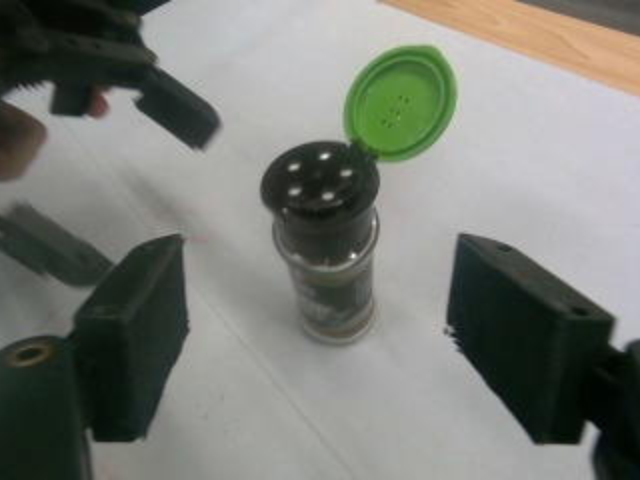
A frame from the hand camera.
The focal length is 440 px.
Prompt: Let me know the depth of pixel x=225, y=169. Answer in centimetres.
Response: 30.8 centimeters.

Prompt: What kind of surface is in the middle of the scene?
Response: It is a flat, whitish surface with a faint line running across it.

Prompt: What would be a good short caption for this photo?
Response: An open shaker jar stands between the dark jaws of a gripper.

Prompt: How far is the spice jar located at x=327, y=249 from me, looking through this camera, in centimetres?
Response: 15.7 centimeters.

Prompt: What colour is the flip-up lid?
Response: The flip-up lid is bright green.

